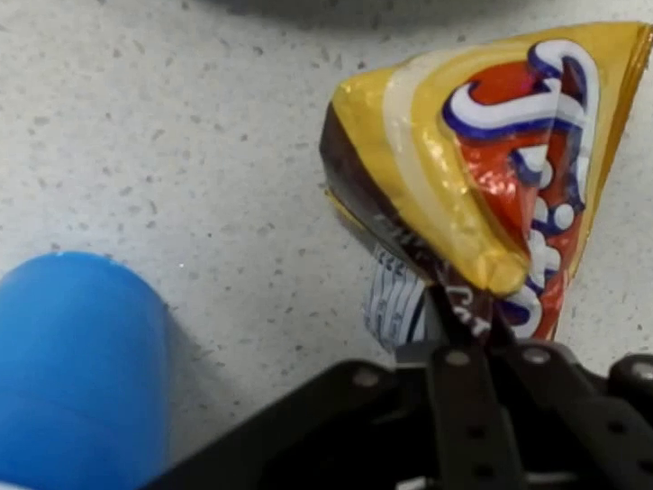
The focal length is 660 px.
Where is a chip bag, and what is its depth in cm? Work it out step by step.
Position in the image: (472, 132)
Opposite edges: (330, 101), (600, 192)
Apparent size = √((600 - 330)² + (192 - 101)²) = 285 px
Actual size ≈ 6.7 cm
Distance = focal length × actual size / apparent size = 660 × 6.7 / 285 = 15.5 cm
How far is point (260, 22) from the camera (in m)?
0.188
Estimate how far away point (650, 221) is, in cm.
23.1
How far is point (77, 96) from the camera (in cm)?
19.3
